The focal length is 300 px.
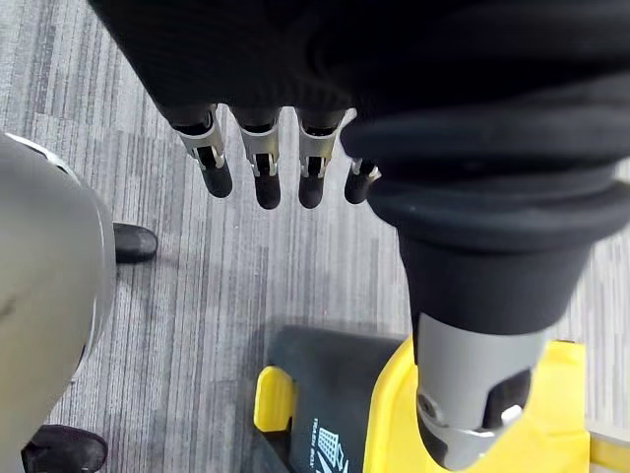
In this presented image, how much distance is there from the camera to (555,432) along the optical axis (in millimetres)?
333

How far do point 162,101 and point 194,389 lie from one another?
60.6 cm

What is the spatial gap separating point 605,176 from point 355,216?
701 mm

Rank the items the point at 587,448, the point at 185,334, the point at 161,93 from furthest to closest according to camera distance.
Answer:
1. the point at 185,334
2. the point at 587,448
3. the point at 161,93

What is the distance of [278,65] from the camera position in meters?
0.064

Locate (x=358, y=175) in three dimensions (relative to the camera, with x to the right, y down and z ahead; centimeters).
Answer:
(1.8, -3.6, 14.9)

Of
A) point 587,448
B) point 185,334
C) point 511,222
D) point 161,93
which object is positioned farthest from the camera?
point 185,334

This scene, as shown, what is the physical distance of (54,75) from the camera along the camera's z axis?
1.637 feet

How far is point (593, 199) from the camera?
0.052 metres

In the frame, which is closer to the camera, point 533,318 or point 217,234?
point 533,318

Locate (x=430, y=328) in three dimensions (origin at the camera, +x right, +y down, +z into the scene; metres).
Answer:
(0.026, 0.020, 0.072)

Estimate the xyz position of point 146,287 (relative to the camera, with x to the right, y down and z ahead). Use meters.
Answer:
(-0.319, 0.074, 0.538)

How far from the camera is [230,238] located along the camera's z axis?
60.8 centimetres

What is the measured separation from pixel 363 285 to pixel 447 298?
0.686 m

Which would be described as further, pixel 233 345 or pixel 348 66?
pixel 233 345

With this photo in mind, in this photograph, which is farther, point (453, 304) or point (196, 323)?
point (196, 323)

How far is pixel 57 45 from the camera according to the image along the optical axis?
0.503 metres

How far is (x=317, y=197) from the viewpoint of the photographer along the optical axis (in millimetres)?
181

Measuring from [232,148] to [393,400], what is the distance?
56.0 cm

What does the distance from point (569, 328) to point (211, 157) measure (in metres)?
1.474

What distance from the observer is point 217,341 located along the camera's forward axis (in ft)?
1.916

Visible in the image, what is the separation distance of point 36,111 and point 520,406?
0.715 m

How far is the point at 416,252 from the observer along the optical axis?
68mm
